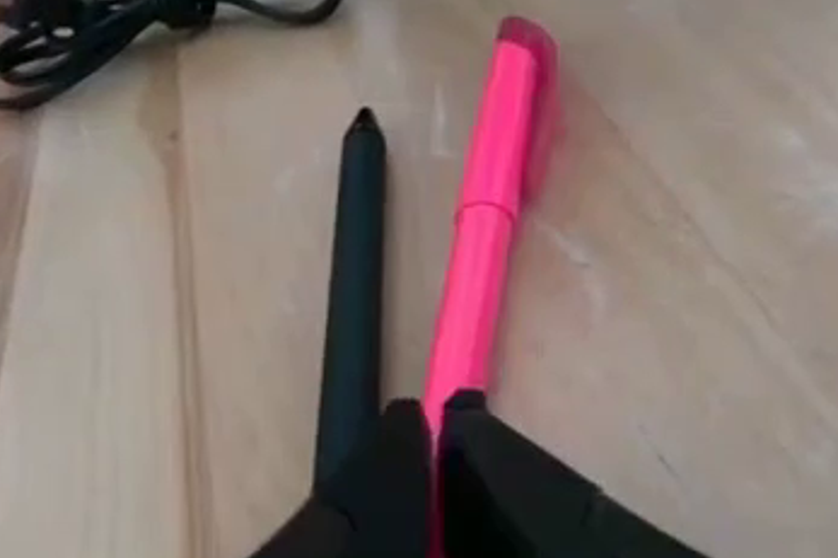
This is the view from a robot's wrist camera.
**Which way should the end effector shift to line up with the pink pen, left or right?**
Right.

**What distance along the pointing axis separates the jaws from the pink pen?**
~5 centimeters.

